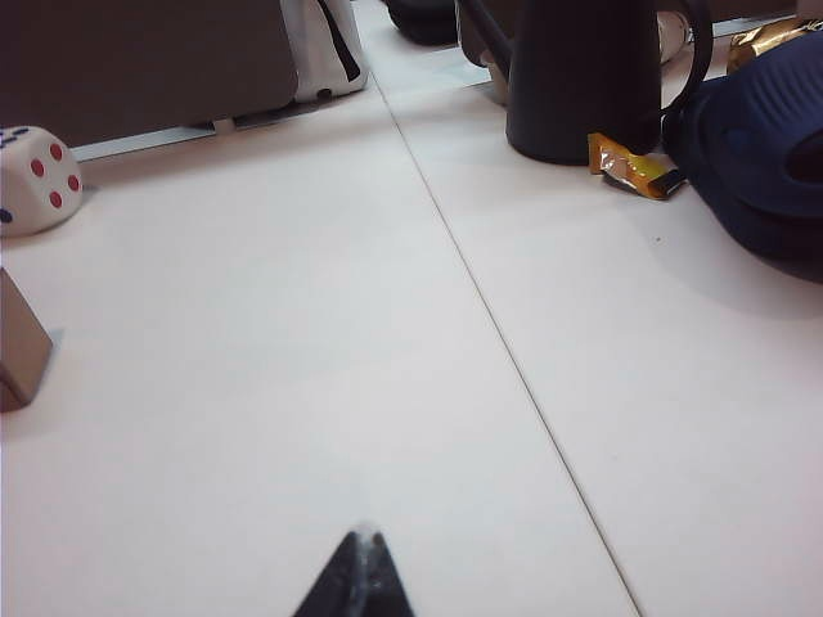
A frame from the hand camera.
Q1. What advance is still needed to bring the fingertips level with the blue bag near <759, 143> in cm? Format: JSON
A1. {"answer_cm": 30.4}

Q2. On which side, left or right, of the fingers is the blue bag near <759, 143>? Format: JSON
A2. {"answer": "right"}

